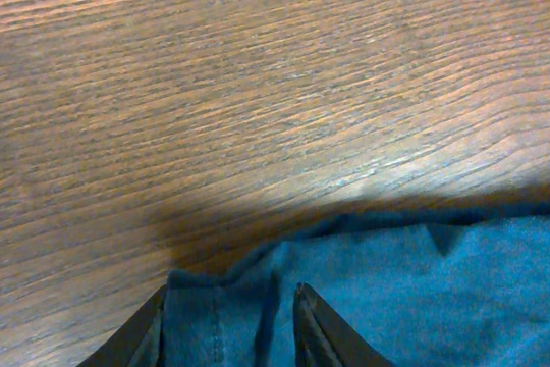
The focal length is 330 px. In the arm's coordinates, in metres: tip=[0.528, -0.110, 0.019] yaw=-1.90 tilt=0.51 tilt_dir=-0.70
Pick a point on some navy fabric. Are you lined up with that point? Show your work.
Navy fabric: pixel (439, 280)
Going straight down, the gripper lands at: (224, 281)
Error right in the picture ≈ 0.088 m
Error up in the picture ≈ -0.004 m
Picture right, in the arm's axes = (cos(yaw), sin(yaw)) = (cos(-1.90), sin(-1.90)) = (-0.323, -0.946)
Picture up, in the arm's axes = (-sin(yaw), cos(yaw)) = (0.946, -0.323)
Move = error right × picture right + error up × picture up = 0.088 × (-0.323, -0.946) + (-0.004) × (0.946, -0.323) = (-0.032, -0.082) m
Target = tip + move = (0.528, -0.110) + (-0.032, -0.082) = (0.496, -0.192) m
Length of the move = √((-0.032)² + (-0.082)²) = 0.088 m
Lined up (within 0.02 m)? 0.088 ≥ 0.02, so no
